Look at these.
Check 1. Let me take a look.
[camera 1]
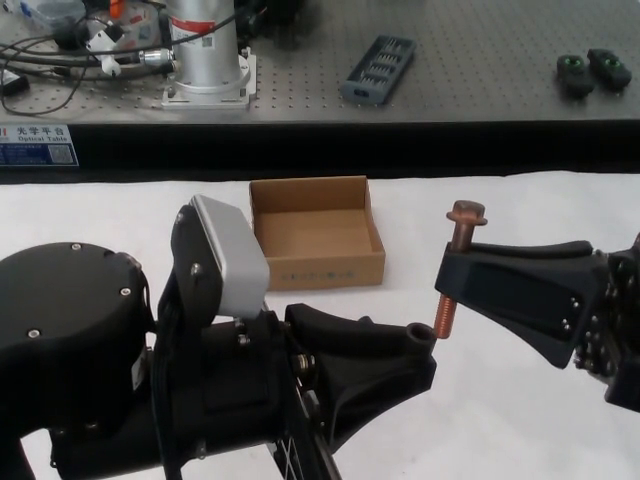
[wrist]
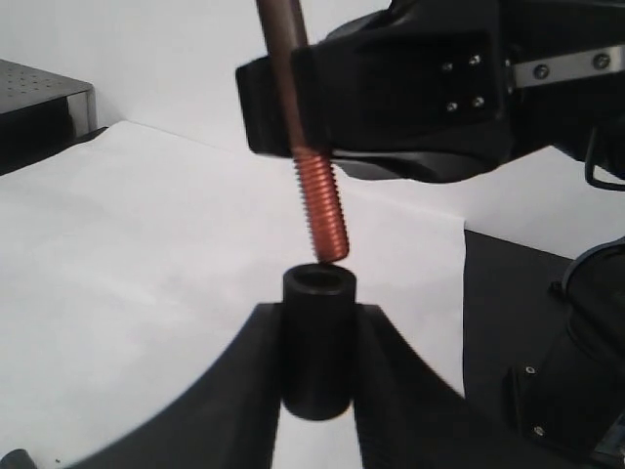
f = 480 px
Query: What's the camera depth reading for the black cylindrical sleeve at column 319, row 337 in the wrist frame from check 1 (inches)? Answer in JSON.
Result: {"result_in": 4.2}
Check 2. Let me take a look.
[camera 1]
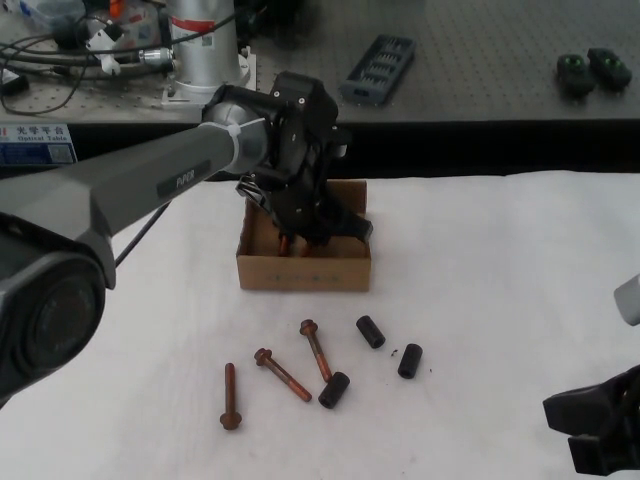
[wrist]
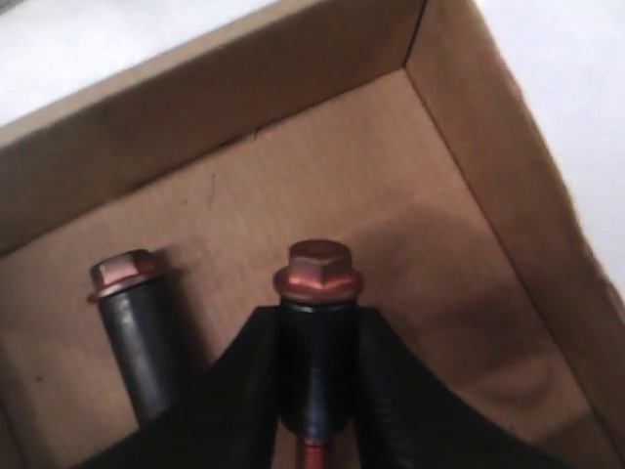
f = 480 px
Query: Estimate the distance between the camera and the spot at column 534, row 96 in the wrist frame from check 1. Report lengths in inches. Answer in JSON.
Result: {"result_in": 5.8}
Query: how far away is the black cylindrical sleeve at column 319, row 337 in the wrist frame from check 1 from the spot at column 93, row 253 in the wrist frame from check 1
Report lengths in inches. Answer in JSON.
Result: {"result_in": 17.6}
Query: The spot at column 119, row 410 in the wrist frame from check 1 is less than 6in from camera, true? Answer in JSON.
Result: {"result": false}
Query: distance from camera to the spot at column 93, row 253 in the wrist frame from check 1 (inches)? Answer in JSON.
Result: {"result_in": 19.4}
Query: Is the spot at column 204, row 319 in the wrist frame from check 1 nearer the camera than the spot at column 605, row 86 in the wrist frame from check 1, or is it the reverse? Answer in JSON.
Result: {"result": "spot at column 605, row 86 in the wrist frame from check 1"}
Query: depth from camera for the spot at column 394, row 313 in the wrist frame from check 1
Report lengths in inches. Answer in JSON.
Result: {"result_in": 20.2}
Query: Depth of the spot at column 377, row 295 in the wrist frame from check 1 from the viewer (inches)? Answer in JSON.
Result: {"result_in": 20.9}
